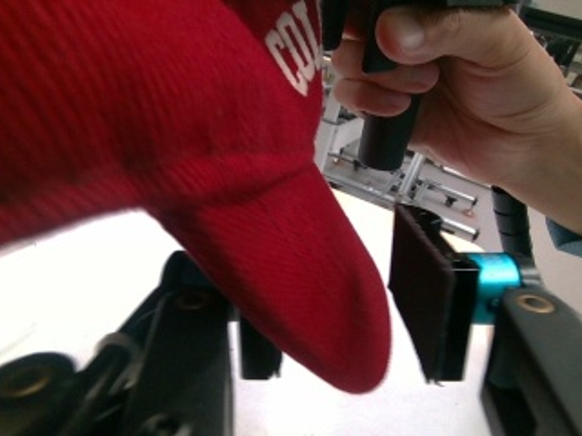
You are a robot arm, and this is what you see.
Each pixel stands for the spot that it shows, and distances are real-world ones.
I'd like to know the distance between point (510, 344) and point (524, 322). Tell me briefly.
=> Going straight from point (510, 344) to point (524, 322) covers 0.4 cm.
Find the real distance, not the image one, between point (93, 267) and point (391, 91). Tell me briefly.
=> distance from point (93, 267) to point (391, 91) is roughly 29.4 cm
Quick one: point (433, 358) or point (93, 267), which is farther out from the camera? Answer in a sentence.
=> Between point (93, 267) and point (433, 358), the one lying at greater depth is point (93, 267).
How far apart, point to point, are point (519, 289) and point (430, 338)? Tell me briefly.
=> From point (519, 289) to point (430, 338) it is 2.0 cm.
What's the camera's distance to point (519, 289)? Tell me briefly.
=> Point (519, 289) has a depth from the camera of 7.3 cm.
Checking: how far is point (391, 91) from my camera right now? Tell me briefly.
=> The depth at point (391, 91) is 18.8 cm.
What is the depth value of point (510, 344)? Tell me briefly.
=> Point (510, 344) is at a depth of 6.5 cm.
